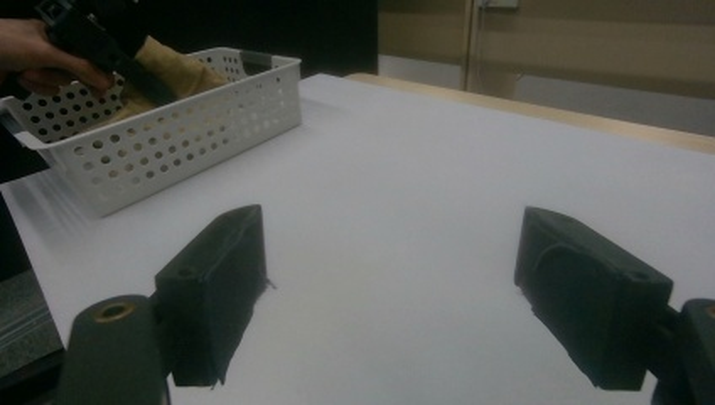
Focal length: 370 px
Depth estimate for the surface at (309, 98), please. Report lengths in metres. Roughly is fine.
Around 0.58 m.
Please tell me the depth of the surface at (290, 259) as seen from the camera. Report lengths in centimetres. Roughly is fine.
Around 29 cm.
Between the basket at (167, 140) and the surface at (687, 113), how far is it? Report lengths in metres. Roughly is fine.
Around 1.58 m.
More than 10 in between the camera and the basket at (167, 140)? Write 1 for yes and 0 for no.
1
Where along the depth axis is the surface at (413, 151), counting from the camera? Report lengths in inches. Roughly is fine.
Around 16 in.
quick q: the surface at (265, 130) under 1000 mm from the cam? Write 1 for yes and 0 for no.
1
